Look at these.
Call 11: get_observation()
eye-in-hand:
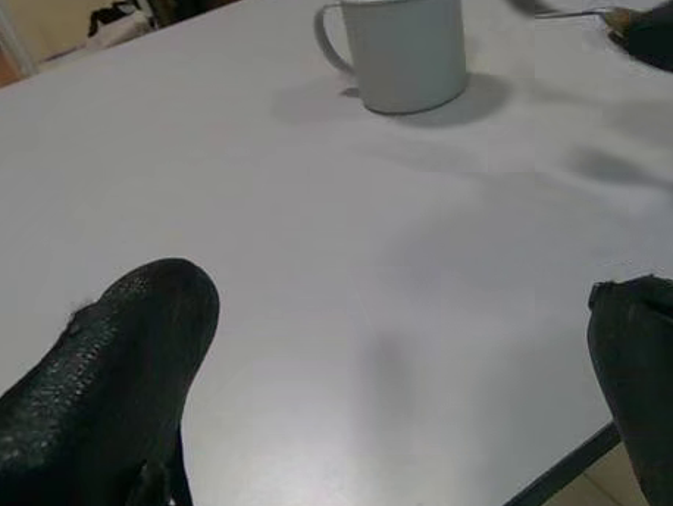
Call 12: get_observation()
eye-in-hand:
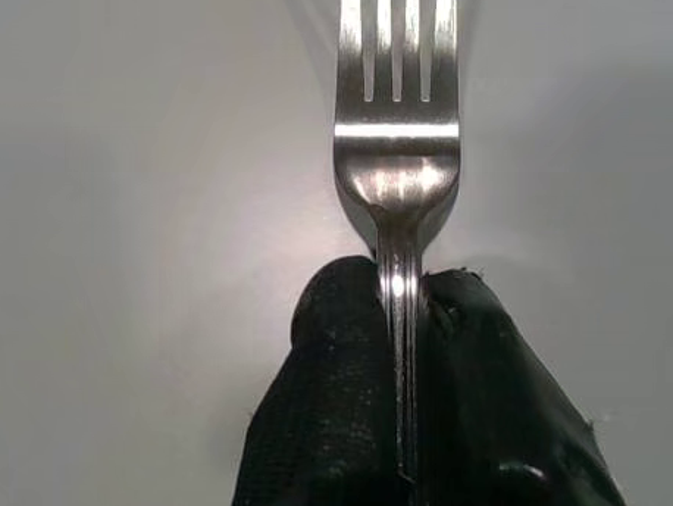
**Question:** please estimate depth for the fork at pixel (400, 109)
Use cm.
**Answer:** 10.4 centimeters.

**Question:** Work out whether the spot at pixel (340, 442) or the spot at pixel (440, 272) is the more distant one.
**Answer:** The spot at pixel (440, 272).

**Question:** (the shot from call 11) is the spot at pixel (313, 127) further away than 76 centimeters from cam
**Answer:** No.

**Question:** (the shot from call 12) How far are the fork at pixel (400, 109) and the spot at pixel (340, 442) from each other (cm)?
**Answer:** 6.1 centimeters.

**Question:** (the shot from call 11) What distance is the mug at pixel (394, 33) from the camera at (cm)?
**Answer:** 35.1 centimeters.

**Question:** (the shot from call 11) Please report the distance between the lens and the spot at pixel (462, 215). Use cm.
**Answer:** 30.9 centimeters.

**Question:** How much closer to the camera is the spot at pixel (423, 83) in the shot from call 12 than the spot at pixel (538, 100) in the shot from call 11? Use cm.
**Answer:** 28.4 centimeters.

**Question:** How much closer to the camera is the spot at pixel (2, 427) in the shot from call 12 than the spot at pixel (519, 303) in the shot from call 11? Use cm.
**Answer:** 15.6 centimeters.

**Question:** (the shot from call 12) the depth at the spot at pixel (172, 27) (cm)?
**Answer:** 11.9 centimeters.

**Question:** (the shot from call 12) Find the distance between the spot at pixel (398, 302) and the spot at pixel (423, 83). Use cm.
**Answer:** 3.9 centimeters.

